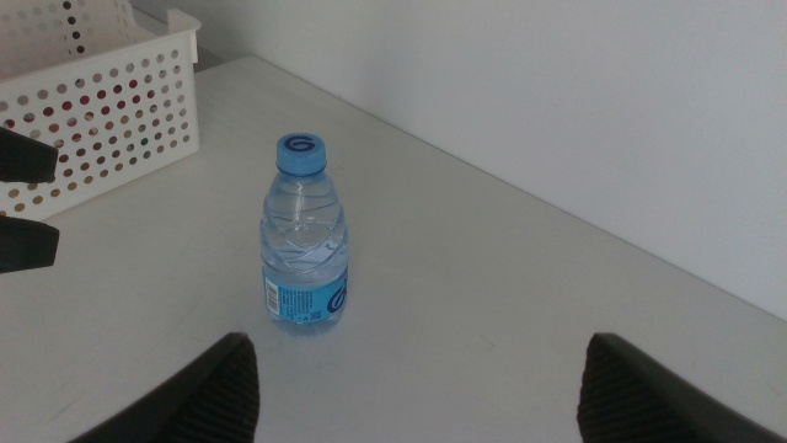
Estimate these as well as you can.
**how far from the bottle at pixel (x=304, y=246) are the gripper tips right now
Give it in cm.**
25.7 cm

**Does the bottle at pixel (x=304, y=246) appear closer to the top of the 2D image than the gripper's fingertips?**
yes

